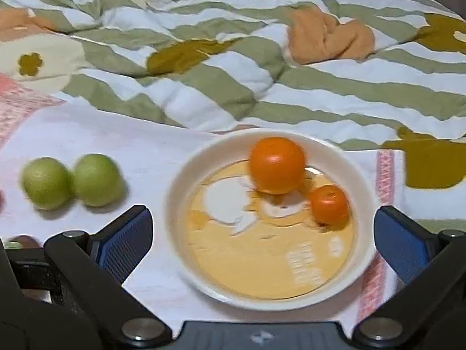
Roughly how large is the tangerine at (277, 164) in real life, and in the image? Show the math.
True span ~ 5.6 cm
Edges: (277, 137), (277, 194)
Span in the image = 194 - 137 = 57 px
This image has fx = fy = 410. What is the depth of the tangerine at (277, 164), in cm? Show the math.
Distance from the camera = focal length * true span / span in the image = 410 * 5.6 / 57 = 40.3 cm
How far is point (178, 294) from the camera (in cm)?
32.3
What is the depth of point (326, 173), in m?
0.42
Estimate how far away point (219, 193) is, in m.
0.40
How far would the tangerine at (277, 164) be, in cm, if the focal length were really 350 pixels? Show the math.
Distance from the camera = focal length * true span / span in the image = 350 * 5.6 / 57 = 34.4 cm
